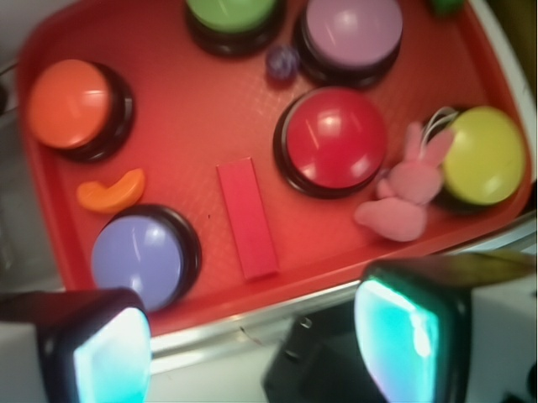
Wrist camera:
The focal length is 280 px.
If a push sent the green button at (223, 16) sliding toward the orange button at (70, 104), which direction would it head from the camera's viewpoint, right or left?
Left
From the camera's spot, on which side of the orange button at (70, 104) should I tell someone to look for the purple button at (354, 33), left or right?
Right
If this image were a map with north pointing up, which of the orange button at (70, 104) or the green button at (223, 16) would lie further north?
The green button
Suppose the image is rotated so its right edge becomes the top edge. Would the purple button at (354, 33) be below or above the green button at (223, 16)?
Above
